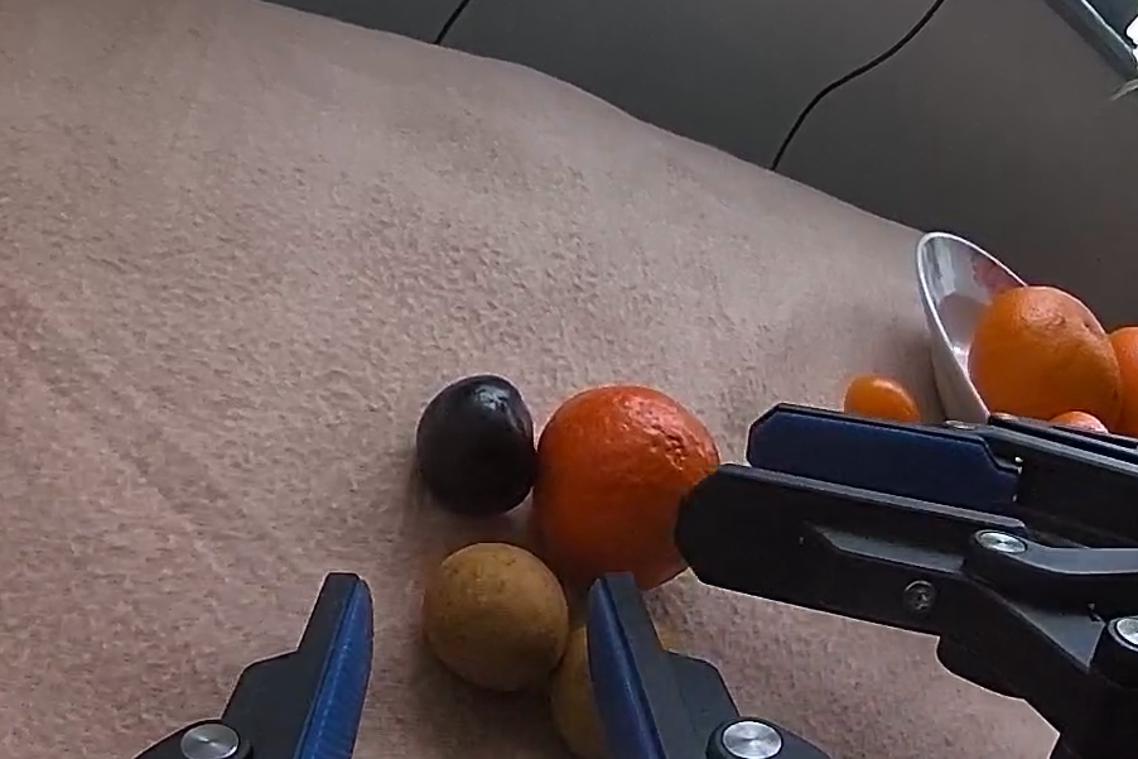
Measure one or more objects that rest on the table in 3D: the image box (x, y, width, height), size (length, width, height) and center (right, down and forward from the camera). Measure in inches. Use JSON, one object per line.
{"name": "brown round fruit", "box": [421, 543, 147, 149], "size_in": [0.9, 0.9, 0.7], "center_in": [-0.5, 1.6, 5.1]}
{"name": "black round fruit", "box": [415, 375, 121, 142], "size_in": [0.9, 0.8, 0.7], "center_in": [-0.7, 0.5, 5.9]}

